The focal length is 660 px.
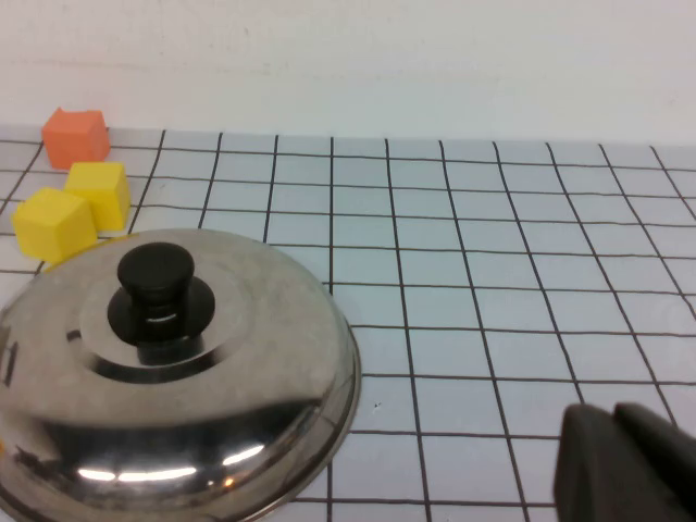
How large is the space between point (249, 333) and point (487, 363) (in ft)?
0.49

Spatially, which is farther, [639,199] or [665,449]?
[639,199]

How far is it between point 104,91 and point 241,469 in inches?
14.75

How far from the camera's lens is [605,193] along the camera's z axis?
0.56 m

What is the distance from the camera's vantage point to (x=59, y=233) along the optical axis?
1.406ft

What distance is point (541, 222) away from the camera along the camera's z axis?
52.1 cm

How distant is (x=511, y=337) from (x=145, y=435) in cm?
23.4

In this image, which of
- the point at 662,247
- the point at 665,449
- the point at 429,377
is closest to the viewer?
the point at 665,449

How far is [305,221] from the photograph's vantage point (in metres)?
0.50

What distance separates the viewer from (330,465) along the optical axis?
346 mm

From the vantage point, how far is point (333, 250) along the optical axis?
0.48 meters

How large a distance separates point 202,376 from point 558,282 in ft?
0.87

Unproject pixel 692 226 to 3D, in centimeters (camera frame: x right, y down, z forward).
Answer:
(27.6, -3.9, 53.0)

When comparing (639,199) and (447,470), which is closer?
(447,470)

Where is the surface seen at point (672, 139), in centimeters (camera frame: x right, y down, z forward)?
(29.9, -12.4, 61.0)

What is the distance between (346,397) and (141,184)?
0.26 m

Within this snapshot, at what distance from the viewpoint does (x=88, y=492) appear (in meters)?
0.30

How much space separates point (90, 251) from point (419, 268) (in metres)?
0.22

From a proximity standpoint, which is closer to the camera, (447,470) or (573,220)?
(447,470)

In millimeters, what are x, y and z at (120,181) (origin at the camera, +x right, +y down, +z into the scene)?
(-159, -66, 467)

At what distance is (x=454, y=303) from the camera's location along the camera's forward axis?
0.45m

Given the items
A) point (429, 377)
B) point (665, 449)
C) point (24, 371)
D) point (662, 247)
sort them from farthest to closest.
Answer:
point (662, 247) > point (429, 377) > point (24, 371) > point (665, 449)

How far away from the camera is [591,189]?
0.56 meters
